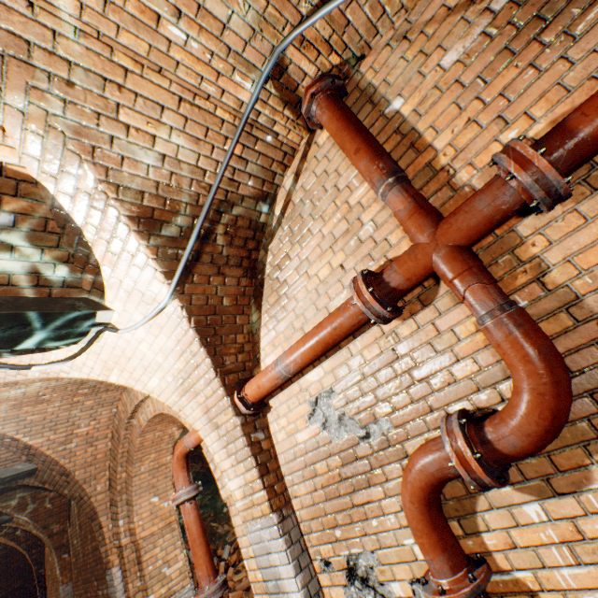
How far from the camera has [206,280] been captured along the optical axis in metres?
2.64

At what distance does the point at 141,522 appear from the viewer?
207 inches

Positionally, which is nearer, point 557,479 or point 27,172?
point 557,479

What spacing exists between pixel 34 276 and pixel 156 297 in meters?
0.84

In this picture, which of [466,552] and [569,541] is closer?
[569,541]

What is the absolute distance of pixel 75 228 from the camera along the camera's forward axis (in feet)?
6.91

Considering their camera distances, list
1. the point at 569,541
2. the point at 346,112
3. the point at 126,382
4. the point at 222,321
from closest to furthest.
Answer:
the point at 569,541 < the point at 346,112 < the point at 222,321 < the point at 126,382

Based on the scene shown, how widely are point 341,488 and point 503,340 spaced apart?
164 centimetres

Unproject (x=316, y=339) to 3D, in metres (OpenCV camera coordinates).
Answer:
(0.13, 0.30, 2.22)

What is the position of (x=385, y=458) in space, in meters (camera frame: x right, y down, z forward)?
(0.59, 1.09, 2.05)

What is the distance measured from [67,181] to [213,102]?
3.49 ft

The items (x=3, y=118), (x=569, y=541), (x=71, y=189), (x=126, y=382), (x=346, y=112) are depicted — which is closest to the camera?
(x=569, y=541)

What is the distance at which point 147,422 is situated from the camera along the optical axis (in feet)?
16.3

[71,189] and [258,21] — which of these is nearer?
[258,21]

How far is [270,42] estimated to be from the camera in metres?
1.88

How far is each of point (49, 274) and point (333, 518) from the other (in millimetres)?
2876

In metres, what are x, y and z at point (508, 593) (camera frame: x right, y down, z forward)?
(1.10, 1.55, 1.57)

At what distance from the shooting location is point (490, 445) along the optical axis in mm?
1465

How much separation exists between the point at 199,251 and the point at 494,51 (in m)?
2.32

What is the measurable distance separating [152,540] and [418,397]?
5.94 metres

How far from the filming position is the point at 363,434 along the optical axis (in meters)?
2.17

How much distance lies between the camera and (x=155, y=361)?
9.70 feet

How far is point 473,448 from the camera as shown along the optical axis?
149cm
